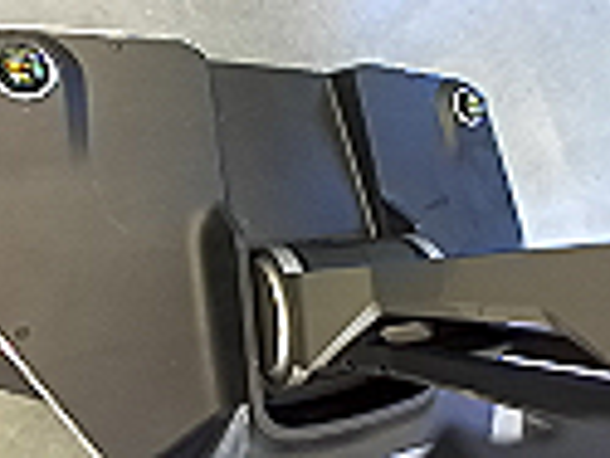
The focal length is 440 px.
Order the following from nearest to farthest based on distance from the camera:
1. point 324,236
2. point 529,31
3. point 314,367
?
point 314,367, point 324,236, point 529,31

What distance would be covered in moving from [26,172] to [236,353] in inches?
9.42

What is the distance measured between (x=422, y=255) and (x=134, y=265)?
0.27 m

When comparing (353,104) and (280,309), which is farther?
(353,104)

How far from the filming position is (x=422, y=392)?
1.498 feet

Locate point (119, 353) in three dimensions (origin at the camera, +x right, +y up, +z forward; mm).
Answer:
(-157, -105, 375)

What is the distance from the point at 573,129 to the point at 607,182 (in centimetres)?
18.9

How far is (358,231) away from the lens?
545mm

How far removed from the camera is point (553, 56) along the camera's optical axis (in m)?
1.19

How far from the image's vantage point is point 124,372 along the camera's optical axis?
37.2cm

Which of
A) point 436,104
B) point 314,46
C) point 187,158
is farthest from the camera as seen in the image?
point 314,46

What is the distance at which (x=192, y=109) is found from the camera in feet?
1.50

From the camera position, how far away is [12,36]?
1.306 feet

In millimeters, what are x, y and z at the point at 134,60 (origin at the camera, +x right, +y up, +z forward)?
(-171, 169, 444)

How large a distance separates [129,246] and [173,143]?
0.364 feet

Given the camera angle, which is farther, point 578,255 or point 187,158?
point 187,158

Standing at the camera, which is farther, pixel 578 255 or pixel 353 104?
pixel 353 104

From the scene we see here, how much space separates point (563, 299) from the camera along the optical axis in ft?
0.61

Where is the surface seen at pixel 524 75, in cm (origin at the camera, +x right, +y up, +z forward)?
(56.2, 39.4, 113.0)

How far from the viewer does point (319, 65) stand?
34.60 inches

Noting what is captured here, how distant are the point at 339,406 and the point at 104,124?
0.35 metres

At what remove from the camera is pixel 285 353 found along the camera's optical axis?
0.35 meters

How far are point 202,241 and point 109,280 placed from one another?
8.6cm
